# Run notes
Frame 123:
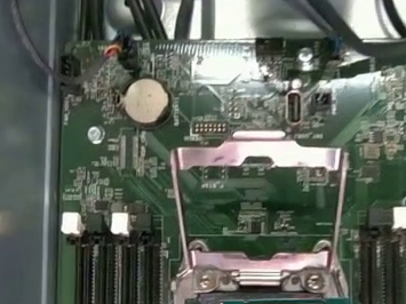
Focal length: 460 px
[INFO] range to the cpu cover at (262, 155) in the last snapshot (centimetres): 19.9
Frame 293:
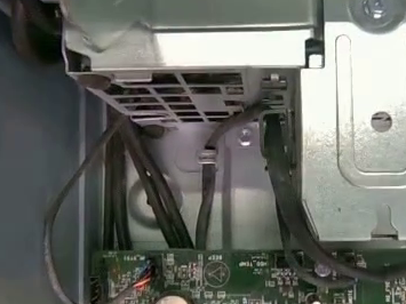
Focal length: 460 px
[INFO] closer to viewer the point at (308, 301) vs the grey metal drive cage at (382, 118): grey metal drive cage at (382, 118)
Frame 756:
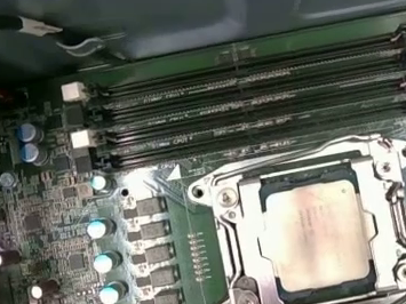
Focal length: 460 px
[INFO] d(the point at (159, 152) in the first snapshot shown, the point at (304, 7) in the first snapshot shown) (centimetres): 10.0
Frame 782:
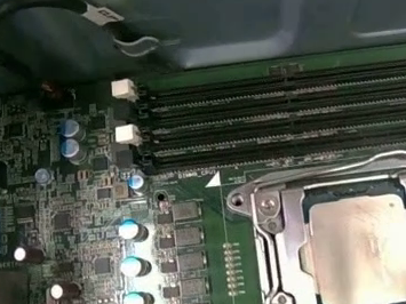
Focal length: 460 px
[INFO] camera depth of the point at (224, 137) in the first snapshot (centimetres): 20.2
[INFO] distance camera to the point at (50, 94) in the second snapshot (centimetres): 19.4
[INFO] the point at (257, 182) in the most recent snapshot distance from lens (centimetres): 18.8
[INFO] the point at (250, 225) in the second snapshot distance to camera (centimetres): 22.7
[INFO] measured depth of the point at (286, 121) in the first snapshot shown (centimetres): 20.1
